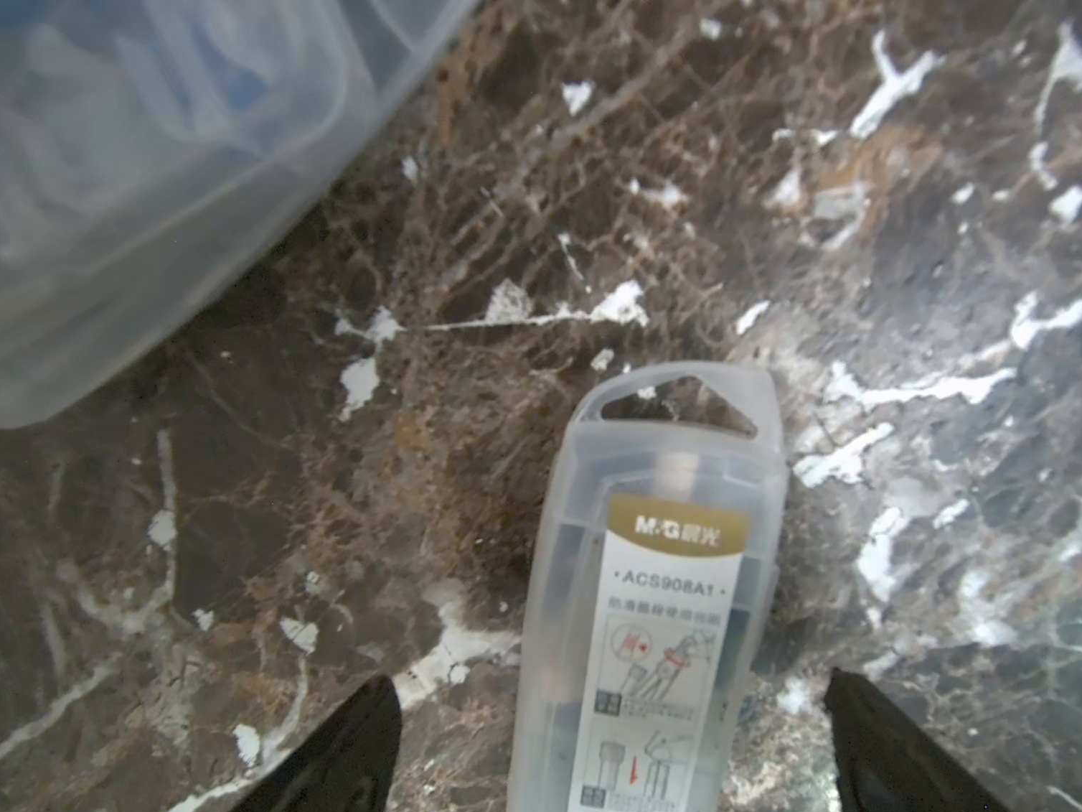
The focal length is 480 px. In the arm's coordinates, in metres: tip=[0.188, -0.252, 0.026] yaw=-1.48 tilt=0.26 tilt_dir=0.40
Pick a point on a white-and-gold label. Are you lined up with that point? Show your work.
White-and-gold label: at (656, 581)
Where the gripper would land: (614, 703)
Offset right in the image ≈ 0.008 m
Offset up in the image ≈ 0.026 m
Image right, in the arm's axes = (cos(yaw), sin(yaw)) = (cos(-1.48), sin(-1.48)) = (0.091, -0.996)
Image up, in the arm's axes = (-sin(yaw), cos(yaw)) = (0.996, 0.091)
Move = offset right · image right + offset up · image up = 0.008 · (0.091, -0.996) + 0.026 · (0.996, 0.091) = (0.027, -0.006) m
New position = tip + move = (0.188, -0.252) + (0.027, -0.006) = (0.215, -0.258) m
Distance to move = √(0.027² + (-0.006)²) = 0.028 m
Lined up (within 0.02 m)? 0.028 ≥ 0.02, so no
